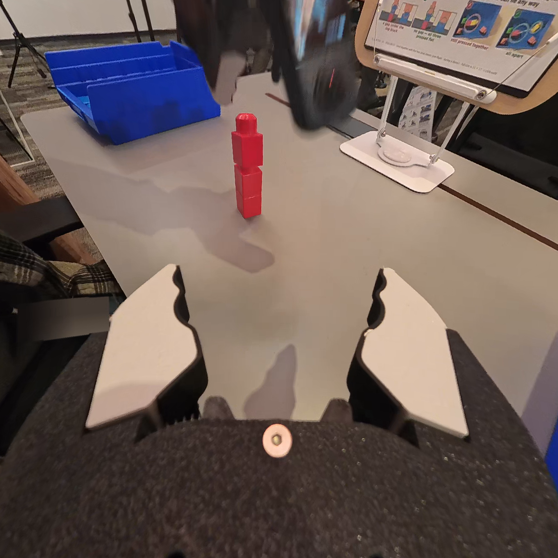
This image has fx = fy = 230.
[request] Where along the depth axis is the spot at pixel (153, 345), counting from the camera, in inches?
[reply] Approximately 2.9 in.
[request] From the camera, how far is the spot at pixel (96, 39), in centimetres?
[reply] Close to 342.1 cm.
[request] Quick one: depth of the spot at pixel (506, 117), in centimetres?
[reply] Its depth is about 89.5 cm.
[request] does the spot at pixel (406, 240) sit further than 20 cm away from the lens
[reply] Yes.
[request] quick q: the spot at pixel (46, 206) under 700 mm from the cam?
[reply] Yes.
